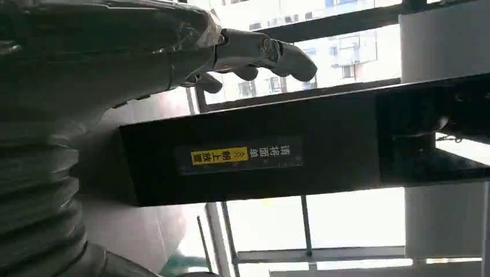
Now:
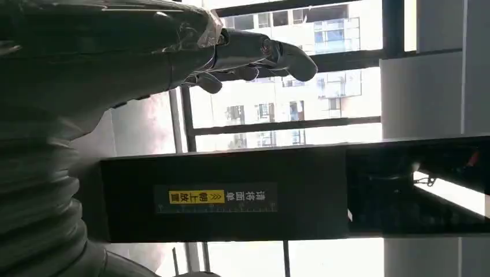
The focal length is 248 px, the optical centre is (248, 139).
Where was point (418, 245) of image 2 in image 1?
[441, 208]
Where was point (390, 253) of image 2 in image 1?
[411, 216]
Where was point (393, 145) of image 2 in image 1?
[432, 84]
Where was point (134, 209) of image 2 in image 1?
[158, 173]
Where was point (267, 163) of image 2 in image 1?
[290, 115]
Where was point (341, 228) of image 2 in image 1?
[372, 178]
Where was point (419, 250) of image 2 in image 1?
[442, 212]
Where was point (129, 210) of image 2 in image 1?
[152, 175]
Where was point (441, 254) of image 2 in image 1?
[465, 215]
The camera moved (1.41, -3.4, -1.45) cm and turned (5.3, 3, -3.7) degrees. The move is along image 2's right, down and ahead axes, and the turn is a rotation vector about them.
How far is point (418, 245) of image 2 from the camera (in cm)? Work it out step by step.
In image 1: (441, 208)
Lens distortion: small
Without the rotation = (441, 208) rotated by (-5.3, -3, 3.7) degrees = (421, 242)
Disparity in x = 421 - 418 = 3 px, too small to triangulate
Depth by eye ≈ 182.3 cm
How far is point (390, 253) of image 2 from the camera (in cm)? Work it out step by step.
In image 1: (411, 216)
Lens distortion: small
Without the rotation = (411, 216) rotated by (-5.3, -3, 3.7) degrees = (392, 249)
Disparity in y = 249 - 253 = -4 px, too small to triangulate
Depth by eye ≈ 188.1 cm
